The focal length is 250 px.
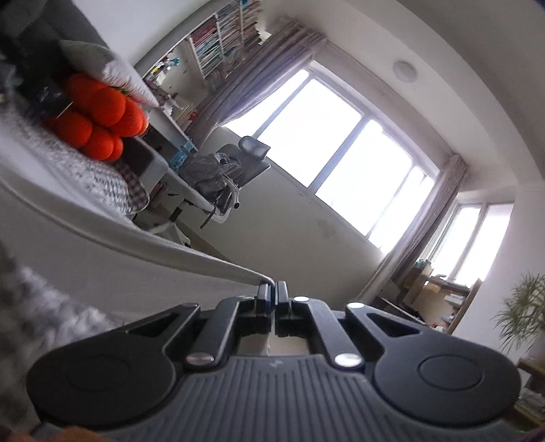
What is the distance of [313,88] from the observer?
7.960 ft

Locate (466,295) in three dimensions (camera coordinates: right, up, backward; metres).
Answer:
(1.530, -0.551, -1.524)

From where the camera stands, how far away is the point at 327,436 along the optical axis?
0.033 m

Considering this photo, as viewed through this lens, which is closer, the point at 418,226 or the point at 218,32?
the point at 218,32

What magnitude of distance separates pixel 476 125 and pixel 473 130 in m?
0.099

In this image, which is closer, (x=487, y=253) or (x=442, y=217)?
(x=487, y=253)

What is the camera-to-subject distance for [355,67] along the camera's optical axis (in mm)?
2254

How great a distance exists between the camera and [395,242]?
2324 mm

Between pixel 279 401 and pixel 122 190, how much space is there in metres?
0.873

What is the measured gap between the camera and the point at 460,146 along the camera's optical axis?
6.933ft

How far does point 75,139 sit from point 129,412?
31.56 inches

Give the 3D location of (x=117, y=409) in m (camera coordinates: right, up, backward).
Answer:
(-0.031, -0.037, -0.033)

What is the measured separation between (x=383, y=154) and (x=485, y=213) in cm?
133.3

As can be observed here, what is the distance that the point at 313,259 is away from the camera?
2.413 metres

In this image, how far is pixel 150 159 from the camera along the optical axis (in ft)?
2.745

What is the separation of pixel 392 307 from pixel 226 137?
7.298ft

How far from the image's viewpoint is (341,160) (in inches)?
96.73

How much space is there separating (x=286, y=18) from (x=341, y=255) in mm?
2686

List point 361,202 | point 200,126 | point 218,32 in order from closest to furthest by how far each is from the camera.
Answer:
point 218,32, point 200,126, point 361,202

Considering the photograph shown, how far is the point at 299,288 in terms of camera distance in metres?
2.407

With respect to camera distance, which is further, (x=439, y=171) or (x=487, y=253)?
(x=439, y=171)

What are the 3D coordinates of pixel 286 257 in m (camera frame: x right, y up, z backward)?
(0.125, -0.302, -2.406)

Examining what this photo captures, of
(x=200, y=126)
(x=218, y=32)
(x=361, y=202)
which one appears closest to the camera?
(x=218, y=32)
